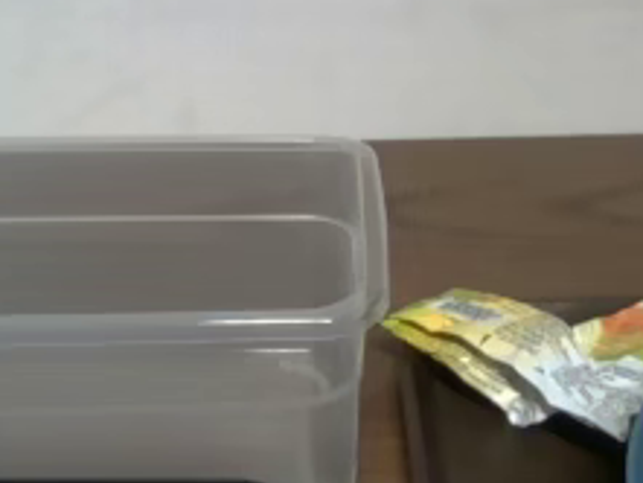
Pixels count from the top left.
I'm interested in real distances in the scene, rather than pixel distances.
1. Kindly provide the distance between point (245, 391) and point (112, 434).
43 mm.
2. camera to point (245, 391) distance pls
272 mm.
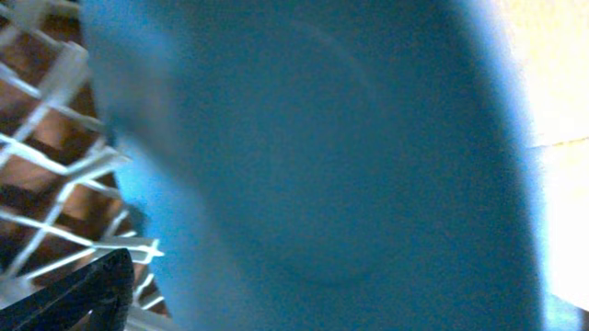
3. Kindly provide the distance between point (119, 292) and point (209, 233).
82 mm.
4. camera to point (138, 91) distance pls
161 mm.
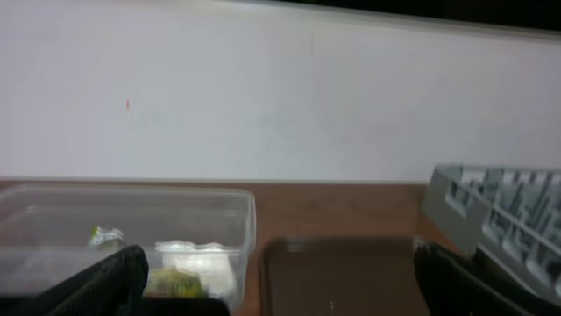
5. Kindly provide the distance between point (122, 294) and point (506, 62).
827 mm.
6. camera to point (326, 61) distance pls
585 mm.
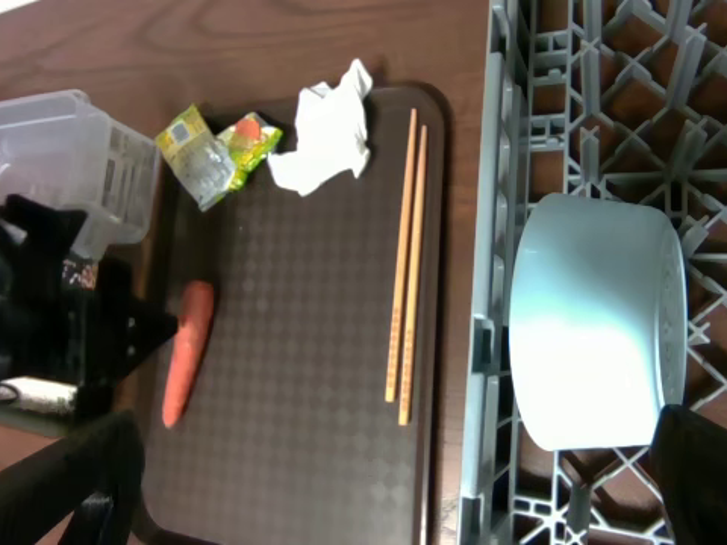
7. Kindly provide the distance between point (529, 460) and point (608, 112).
253 mm.
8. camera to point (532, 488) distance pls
327 mm.
